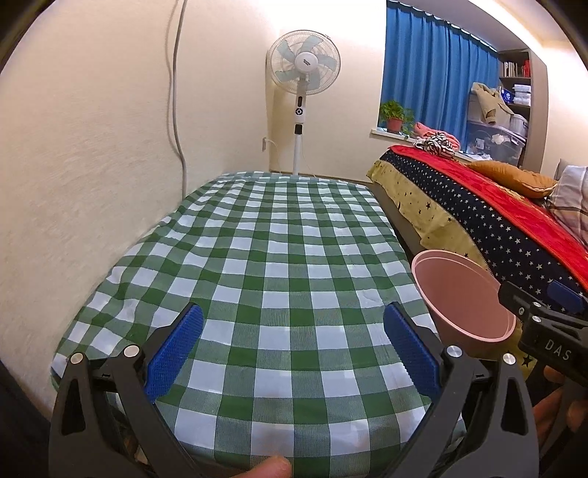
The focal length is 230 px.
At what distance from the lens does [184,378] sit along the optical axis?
0.163m

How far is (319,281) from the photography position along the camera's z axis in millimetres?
305

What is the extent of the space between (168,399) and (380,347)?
0.218 m

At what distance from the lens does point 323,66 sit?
1.044 meters

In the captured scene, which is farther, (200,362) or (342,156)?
(342,156)

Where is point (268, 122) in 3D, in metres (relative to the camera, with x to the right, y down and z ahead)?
(-0.173, -0.792, 1.381)

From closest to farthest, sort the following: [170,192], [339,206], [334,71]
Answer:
[170,192], [339,206], [334,71]

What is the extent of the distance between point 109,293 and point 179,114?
14.87 inches

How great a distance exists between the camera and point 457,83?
5.098ft

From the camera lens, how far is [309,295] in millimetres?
281

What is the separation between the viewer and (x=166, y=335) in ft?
0.245

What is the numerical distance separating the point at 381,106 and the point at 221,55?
1.563m

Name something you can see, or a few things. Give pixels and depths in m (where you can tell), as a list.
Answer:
- green checked tablecloth [272, 265]: 0.331 m
- wall [74, 166]
- bin [463, 298]: 0.403 m

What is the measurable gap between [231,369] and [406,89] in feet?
8.493

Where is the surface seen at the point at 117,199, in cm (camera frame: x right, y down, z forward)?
(-27.3, -6.4, 26.8)

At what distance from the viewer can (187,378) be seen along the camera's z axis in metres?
0.164

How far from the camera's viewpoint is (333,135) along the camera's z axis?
152.9 cm

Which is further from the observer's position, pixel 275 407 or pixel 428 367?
pixel 275 407
